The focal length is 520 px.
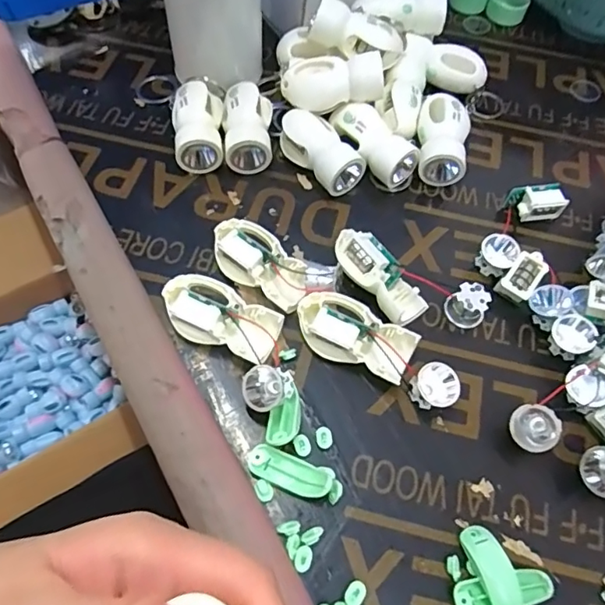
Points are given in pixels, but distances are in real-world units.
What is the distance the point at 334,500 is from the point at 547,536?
105 mm

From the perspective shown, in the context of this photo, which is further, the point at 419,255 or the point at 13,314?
the point at 13,314

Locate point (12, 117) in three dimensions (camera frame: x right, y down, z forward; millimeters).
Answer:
(-196, -125, 355)

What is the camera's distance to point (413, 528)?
0.251m

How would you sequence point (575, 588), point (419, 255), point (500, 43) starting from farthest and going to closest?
point (500, 43) > point (419, 255) > point (575, 588)

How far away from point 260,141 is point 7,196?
1139mm

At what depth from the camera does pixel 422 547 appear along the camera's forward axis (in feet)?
0.814

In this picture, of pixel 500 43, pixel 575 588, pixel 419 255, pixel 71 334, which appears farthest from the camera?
pixel 71 334

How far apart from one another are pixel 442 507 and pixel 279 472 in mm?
82

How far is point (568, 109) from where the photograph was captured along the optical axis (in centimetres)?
40.5

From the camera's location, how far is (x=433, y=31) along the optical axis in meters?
0.387

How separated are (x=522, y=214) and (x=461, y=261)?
53 mm

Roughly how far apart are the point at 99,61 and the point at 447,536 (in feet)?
1.309

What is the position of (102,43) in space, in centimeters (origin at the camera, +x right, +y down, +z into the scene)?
(-15.6, -20.3, 41.0)

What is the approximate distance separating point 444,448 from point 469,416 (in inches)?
0.91

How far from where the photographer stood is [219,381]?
0.933 ft

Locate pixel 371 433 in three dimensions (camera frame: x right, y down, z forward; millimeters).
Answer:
(36, 69, 275)

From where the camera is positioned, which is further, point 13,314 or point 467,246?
point 13,314

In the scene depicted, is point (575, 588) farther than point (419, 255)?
No

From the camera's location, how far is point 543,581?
0.761 feet

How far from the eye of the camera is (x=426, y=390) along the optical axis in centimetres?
28.2

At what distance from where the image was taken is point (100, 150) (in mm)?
357

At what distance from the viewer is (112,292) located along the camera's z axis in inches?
11.48
